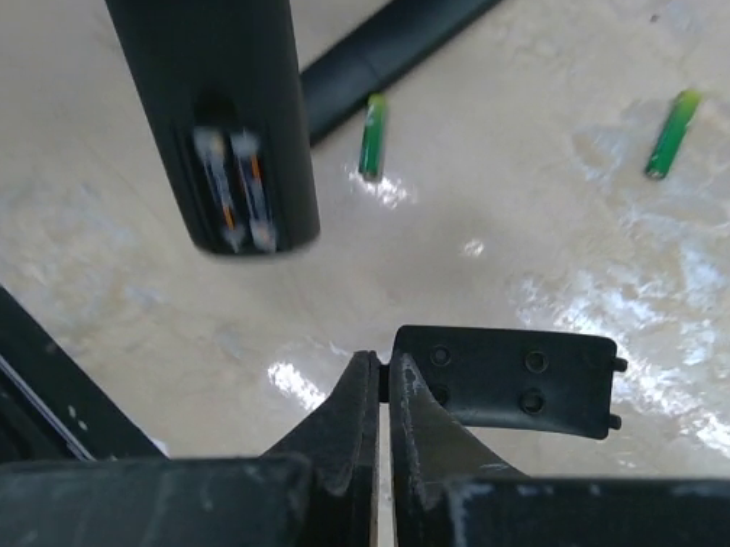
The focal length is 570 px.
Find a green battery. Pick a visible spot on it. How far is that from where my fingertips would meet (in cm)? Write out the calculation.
Where the fingertips would meet: at (385, 365), depth ≈ 14.9 cm
Green battery: at (687, 100), depth ≈ 26.7 cm
Forward = object depth − fingertip depth = 26.7 − 14.9 = 11.8 cm
Right of the fingertips ≈ 14.2 cm
Down from the fingertips ≈ -11.1 cm
Straight-line distance = √(forward² + right² + down²) = √(11.8² + 14.2² + (-11.1)²) = 21.5 cm
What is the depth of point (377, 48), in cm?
30.5
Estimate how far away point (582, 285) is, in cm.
27.2
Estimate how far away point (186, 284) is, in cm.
32.0
